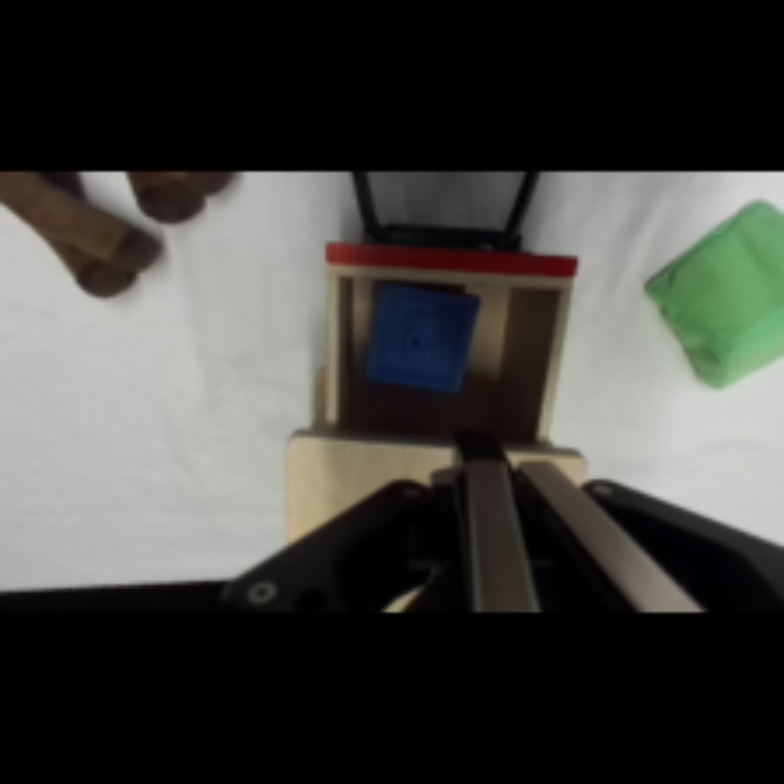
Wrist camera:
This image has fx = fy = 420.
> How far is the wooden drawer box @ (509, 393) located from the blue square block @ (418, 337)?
7.9 centimeters
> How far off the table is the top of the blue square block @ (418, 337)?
6.2 centimeters
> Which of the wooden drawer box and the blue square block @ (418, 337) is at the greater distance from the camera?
The wooden drawer box
